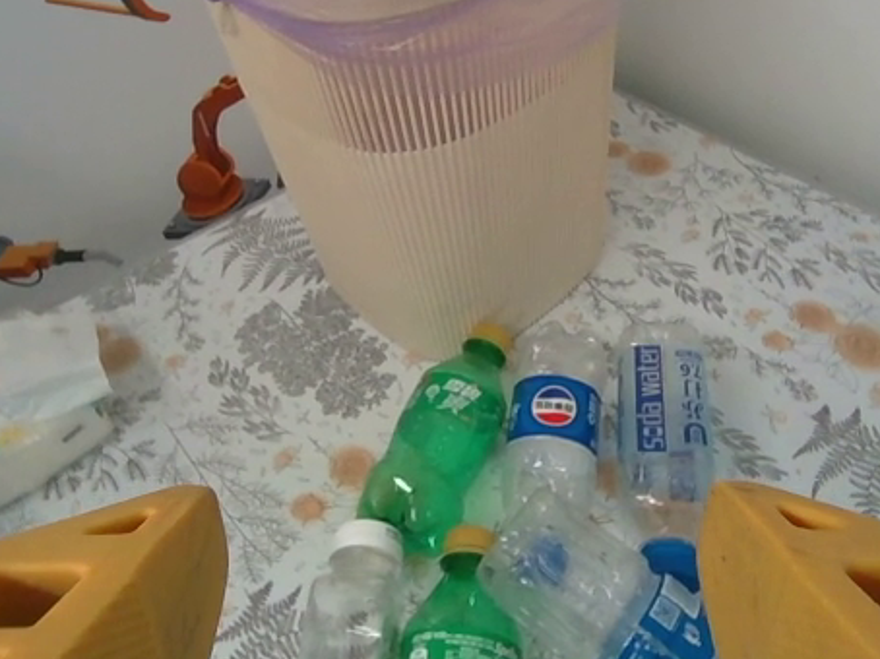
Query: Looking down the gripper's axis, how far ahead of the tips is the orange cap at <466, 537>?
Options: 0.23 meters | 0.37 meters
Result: 0.23 meters
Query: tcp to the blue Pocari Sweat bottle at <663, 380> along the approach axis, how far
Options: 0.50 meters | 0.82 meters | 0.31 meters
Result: 0.31 meters
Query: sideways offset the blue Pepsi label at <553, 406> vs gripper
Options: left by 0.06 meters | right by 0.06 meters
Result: right by 0.06 meters
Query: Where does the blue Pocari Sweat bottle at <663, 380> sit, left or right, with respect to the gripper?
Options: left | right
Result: right
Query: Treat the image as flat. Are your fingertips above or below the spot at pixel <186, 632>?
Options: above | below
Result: above
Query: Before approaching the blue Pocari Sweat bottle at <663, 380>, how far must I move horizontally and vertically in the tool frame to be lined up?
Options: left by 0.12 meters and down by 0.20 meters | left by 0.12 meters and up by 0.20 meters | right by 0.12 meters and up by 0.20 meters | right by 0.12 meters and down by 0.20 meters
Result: right by 0.12 meters and down by 0.20 meters
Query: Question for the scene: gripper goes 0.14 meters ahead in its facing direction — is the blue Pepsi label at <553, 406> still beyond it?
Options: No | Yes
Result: Yes
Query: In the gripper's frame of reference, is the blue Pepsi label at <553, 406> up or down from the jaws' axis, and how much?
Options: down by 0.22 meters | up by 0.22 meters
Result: down by 0.22 meters
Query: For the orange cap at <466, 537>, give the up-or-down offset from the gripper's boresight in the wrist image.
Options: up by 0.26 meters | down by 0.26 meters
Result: down by 0.26 meters
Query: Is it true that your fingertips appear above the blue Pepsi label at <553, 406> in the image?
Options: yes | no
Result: no
